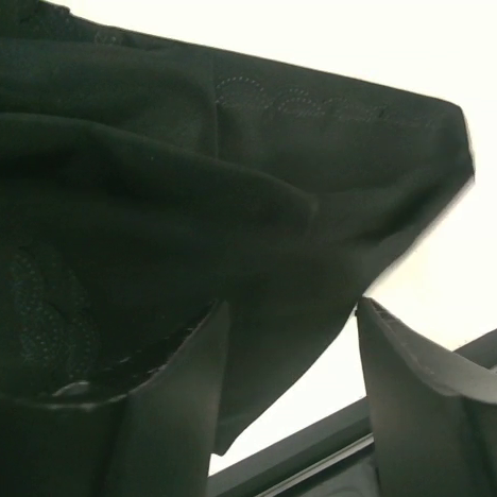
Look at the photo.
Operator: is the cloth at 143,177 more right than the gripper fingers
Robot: No.
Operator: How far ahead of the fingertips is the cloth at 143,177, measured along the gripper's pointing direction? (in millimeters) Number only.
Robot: 80
